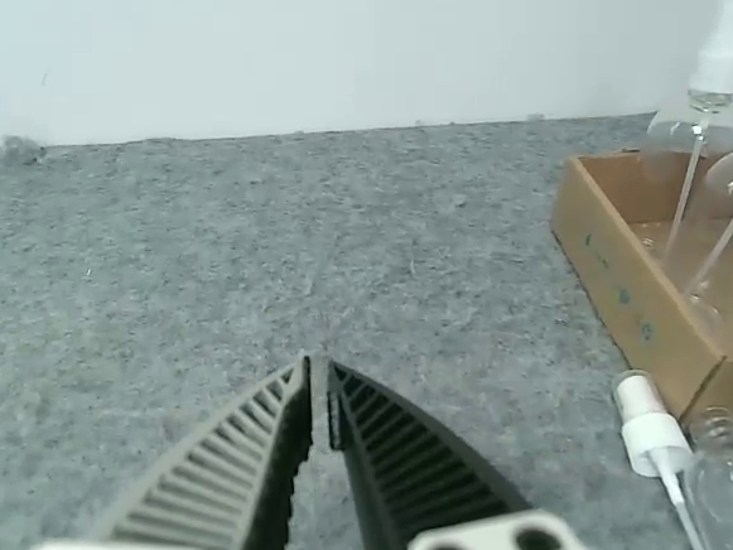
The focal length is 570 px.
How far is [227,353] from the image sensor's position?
0.287m

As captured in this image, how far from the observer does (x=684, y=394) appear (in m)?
0.236

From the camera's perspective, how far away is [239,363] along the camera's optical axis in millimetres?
283

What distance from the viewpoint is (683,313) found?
235 millimetres

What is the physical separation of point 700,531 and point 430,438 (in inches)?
6.94

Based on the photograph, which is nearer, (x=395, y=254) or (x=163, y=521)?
(x=163, y=521)

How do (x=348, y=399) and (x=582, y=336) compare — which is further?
(x=582, y=336)

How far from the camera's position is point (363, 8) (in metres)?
0.412

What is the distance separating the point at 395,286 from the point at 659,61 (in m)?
0.320

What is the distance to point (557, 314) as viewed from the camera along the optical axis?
0.307 metres

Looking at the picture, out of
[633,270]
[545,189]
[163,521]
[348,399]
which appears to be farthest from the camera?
[545,189]

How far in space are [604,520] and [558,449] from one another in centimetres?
3.3

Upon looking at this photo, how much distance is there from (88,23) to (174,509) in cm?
41.2

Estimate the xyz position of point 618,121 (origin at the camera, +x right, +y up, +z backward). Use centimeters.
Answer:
(21.2, 12.9, -47.8)

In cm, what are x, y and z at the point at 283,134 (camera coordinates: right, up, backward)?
(-6.7, 11.4, -46.2)

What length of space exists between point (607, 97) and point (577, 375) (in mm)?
300

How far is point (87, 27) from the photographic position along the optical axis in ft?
1.309

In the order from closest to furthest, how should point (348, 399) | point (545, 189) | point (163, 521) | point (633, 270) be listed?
1. point (163, 521)
2. point (348, 399)
3. point (633, 270)
4. point (545, 189)

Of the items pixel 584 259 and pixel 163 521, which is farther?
pixel 584 259

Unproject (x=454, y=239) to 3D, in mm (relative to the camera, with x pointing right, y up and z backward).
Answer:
(56, 23, -357)

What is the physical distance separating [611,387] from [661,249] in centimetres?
12.0

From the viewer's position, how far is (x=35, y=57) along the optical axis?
1.336ft

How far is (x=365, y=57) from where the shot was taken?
17.10 inches
